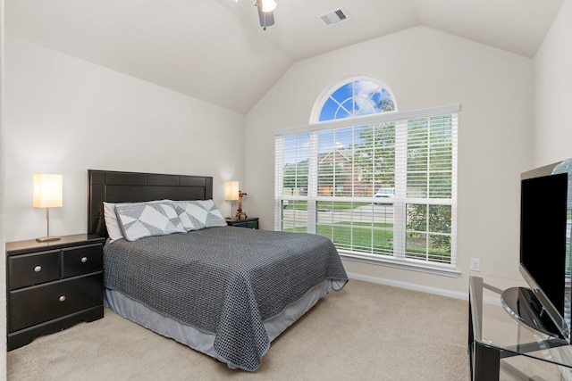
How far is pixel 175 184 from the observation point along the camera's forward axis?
12.2 ft

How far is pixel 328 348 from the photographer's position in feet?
6.86

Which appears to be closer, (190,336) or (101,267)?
(190,336)

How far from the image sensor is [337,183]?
153 inches

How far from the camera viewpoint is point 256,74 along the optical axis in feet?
13.4

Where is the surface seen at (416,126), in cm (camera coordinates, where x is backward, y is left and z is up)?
(-330, -151, 74)

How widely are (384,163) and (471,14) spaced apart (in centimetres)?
163

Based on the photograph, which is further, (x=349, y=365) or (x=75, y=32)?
(x=75, y=32)

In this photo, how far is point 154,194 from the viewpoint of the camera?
3496mm

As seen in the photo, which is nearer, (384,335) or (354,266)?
(384,335)

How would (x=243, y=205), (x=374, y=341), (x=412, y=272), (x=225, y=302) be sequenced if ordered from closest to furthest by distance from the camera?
1. (x=225, y=302)
2. (x=374, y=341)
3. (x=412, y=272)
4. (x=243, y=205)

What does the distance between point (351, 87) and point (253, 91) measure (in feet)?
4.89

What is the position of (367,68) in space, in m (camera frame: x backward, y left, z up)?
(-3.60, -1.03, 1.54)

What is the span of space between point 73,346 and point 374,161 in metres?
3.41

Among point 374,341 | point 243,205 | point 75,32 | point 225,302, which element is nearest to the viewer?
point 225,302

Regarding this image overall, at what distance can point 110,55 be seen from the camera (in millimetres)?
2953

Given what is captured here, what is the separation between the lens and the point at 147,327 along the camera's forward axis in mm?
2332

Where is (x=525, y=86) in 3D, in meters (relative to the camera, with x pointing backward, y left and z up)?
(-2.71, -2.27, 0.98)

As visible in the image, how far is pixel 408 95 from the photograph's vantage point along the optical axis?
131 inches

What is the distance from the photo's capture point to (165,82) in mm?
3561

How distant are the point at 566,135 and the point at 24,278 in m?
3.84

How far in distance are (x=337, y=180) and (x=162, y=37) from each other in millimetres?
2631

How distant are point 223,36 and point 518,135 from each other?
3.25 m
